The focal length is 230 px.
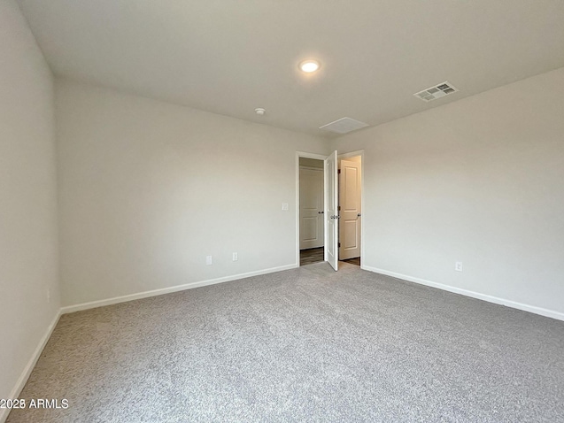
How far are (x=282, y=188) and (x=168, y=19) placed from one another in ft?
8.84

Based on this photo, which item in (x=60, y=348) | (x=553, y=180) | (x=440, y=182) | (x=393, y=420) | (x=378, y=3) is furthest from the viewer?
(x=440, y=182)

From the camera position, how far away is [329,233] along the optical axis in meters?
4.42

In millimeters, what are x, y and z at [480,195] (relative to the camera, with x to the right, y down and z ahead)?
(2355, -194, 2765)

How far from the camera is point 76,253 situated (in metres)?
2.48

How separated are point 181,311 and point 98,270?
106cm

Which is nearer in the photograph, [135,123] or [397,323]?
[397,323]

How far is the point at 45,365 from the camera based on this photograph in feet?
5.34

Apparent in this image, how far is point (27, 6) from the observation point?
60.5 inches

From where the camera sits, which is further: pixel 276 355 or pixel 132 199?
pixel 132 199

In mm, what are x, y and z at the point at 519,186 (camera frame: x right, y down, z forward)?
(2541, -270, 2493)

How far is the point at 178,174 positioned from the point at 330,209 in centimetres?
262

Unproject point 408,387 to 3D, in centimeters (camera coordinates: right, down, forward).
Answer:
(77, 107, 142)

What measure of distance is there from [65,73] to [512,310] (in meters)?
5.17

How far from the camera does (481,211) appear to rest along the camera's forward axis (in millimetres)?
2761

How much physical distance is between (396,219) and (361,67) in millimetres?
2309

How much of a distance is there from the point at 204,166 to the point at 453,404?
3.29 m

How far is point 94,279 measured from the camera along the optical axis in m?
2.56

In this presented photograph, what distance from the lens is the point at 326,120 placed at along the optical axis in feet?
11.8

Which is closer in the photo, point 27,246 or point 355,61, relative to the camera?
point 27,246

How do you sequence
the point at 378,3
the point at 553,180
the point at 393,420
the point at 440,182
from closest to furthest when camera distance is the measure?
the point at 393,420, the point at 378,3, the point at 553,180, the point at 440,182

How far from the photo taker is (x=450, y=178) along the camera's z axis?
302cm

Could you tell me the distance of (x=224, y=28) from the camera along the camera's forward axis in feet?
5.68
